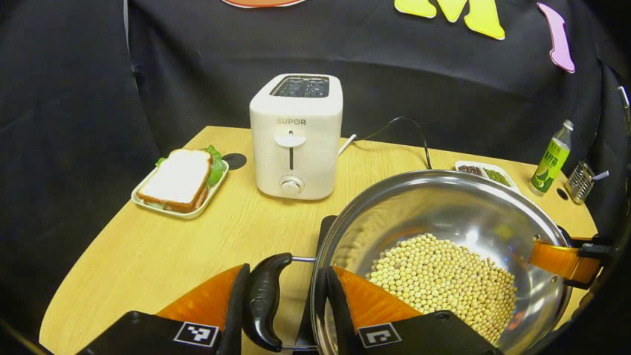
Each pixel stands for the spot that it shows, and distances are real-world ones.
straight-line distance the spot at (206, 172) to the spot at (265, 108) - 15.4 centimeters
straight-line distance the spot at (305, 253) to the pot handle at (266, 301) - 16.6 centimeters
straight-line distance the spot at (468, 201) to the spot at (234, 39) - 57.5 centimeters
